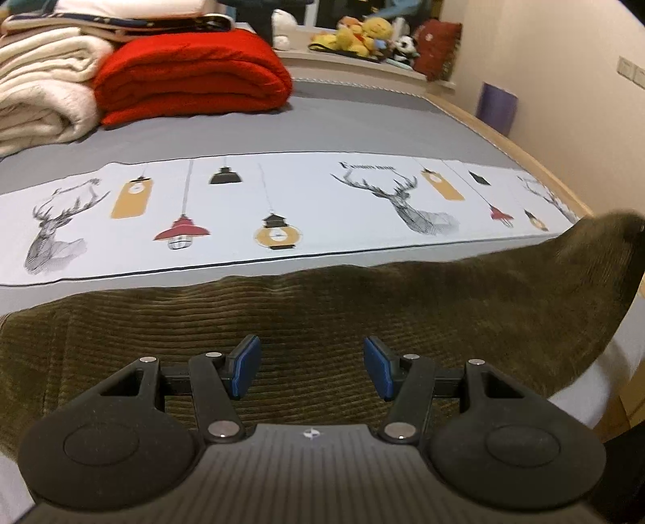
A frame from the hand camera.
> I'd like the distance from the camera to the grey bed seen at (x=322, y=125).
73.6 cm.
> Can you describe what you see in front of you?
I see a bed with a grey surface, a white strip printed with deer and hanging lamps, and a ribbed brown cloth spread across the near side. Folded bedding, some white and some bright red, is stacked at the back left. Several soft toys sit on a ledge at the back, next to a plain pale wall.
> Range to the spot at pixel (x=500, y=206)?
56.4 cm.
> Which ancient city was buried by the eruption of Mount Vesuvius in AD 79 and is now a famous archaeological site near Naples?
Pompeii
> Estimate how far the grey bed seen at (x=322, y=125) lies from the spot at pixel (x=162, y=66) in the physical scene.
46.3 cm.
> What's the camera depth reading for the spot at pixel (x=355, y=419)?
22.0 cm.
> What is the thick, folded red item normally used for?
Keeping warm in bed
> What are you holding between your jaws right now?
Nothing, the jaws are open and empty
